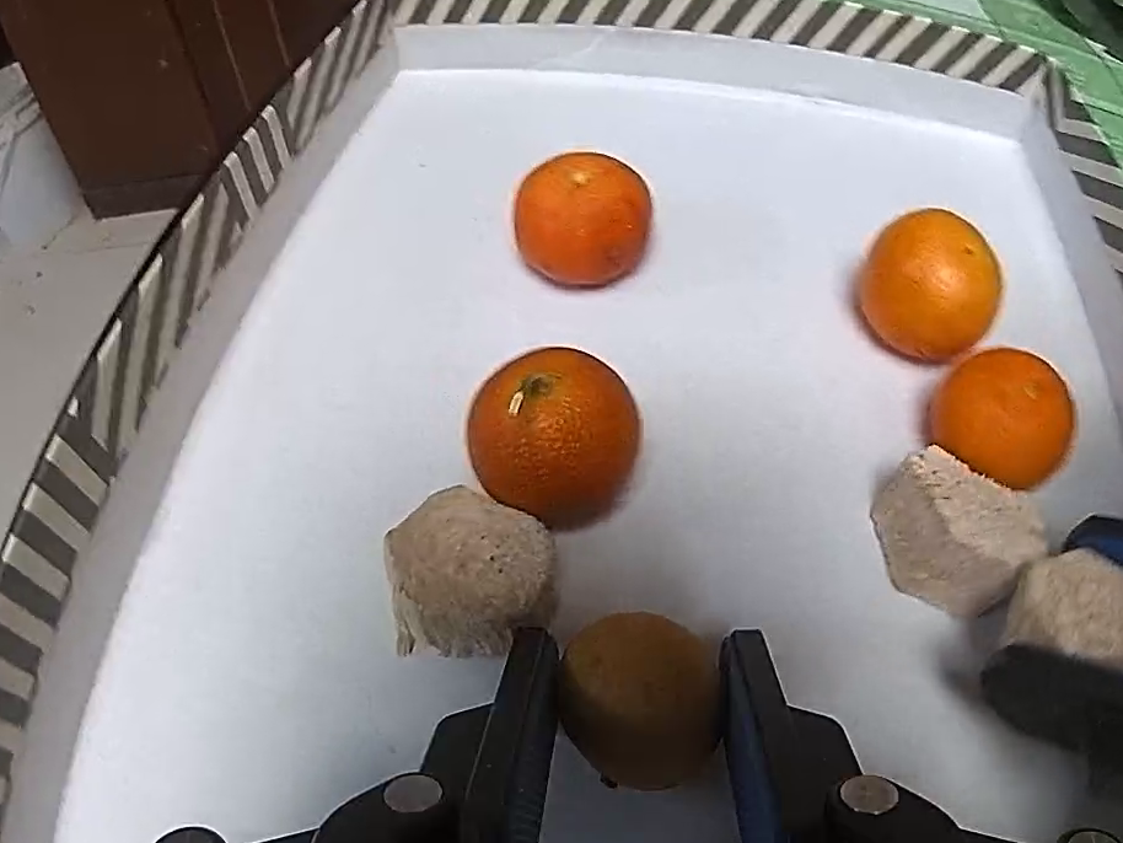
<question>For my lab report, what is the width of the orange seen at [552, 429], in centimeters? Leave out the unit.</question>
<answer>3.0</answer>
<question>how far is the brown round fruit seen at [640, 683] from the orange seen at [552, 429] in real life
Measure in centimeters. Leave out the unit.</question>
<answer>4.5</answer>
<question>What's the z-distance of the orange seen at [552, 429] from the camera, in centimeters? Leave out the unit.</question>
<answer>12.6</answer>
